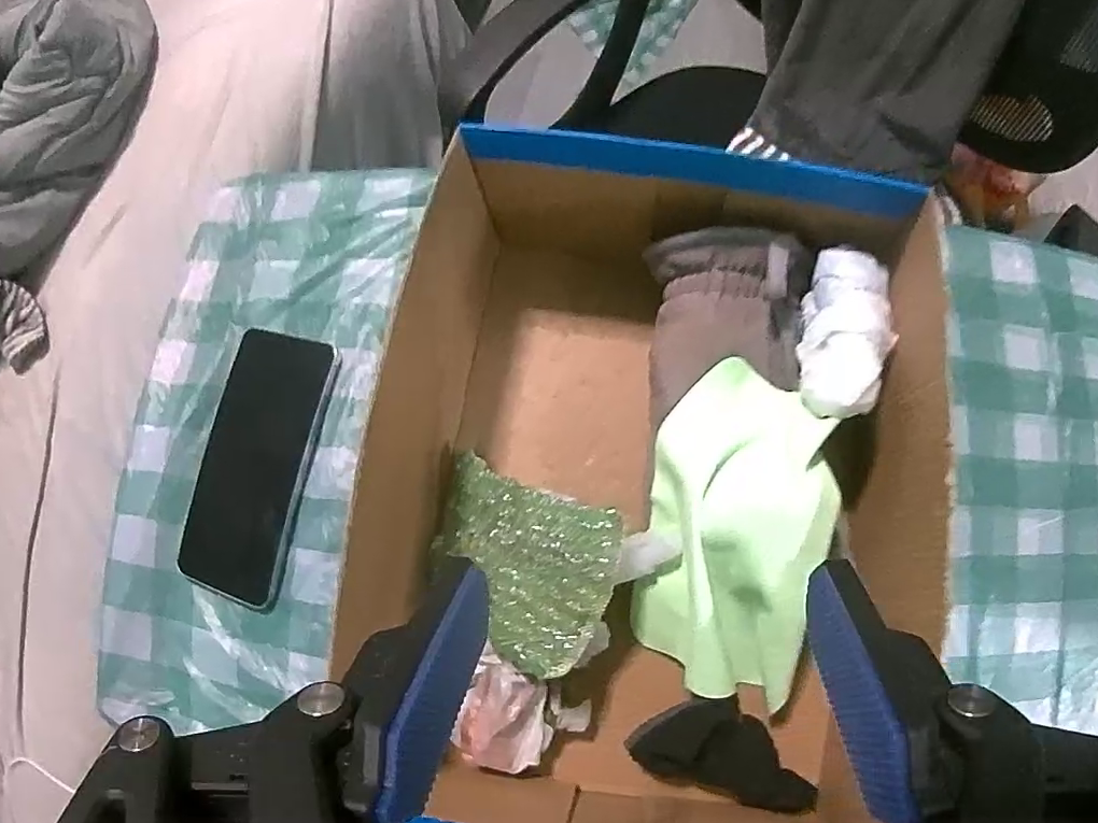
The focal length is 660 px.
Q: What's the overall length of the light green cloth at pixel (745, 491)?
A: I'd guess 15.2 cm.
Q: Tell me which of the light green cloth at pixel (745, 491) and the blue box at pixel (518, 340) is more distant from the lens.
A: Probably the blue box.
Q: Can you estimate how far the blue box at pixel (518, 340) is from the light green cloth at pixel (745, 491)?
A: I'd say 16.1 cm.
